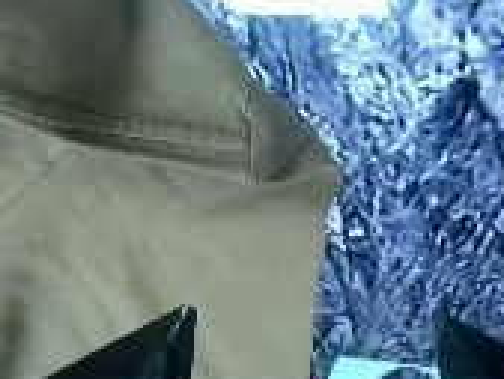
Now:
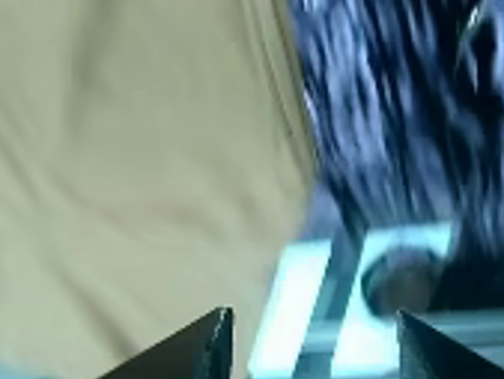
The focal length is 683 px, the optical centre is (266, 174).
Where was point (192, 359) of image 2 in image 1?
on the gripper
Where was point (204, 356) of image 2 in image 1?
on the gripper
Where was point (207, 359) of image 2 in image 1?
on the gripper
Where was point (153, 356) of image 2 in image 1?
on the gripper
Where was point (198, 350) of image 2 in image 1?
on the gripper
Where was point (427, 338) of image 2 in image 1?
on the gripper
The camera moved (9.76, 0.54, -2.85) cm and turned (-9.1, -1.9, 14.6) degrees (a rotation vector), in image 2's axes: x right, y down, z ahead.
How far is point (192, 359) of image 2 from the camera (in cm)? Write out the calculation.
Same point in image 1: it moves with the camera, so can't triangulate
Depth by eye: about 13.0 cm
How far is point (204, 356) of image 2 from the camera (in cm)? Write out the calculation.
Same point in image 1: it moves with the camera, so can't triangulate
Depth by eye: about 13.6 cm
